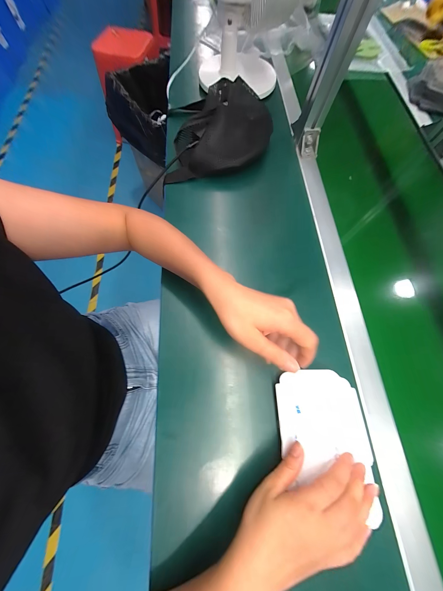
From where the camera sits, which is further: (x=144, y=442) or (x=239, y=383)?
(x=144, y=442)

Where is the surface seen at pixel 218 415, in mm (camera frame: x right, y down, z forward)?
(-4, 170, 286)

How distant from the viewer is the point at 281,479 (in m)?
0.223

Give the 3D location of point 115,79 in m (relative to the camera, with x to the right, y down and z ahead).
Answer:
(-0.414, -0.839, 0.787)

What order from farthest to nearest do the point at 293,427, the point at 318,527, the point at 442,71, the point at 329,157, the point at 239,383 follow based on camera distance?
the point at 442,71 > the point at 329,157 > the point at 239,383 > the point at 293,427 > the point at 318,527

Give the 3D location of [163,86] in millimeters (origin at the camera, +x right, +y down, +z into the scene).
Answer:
(-248, -900, 873)

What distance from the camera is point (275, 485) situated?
0.220 m

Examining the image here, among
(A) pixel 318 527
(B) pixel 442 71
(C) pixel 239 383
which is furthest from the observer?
(B) pixel 442 71

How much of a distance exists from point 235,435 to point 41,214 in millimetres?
354

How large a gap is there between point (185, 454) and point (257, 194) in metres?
0.514

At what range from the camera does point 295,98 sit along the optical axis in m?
0.823

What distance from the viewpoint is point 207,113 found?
42.0 cm

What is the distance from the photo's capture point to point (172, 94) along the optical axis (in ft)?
1.832

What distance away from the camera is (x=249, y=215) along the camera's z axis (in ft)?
1.751

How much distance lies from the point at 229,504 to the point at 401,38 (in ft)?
4.812

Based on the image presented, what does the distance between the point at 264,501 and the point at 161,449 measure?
140 mm

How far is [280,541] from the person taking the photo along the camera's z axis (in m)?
0.191

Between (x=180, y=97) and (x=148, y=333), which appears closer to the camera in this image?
(x=148, y=333)

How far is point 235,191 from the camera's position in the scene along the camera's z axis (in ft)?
1.531

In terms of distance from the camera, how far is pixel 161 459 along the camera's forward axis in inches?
10.62

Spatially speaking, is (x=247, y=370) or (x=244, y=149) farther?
(x=244, y=149)

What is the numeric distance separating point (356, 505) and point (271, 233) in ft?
1.778

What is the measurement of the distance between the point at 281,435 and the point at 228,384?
0.092m
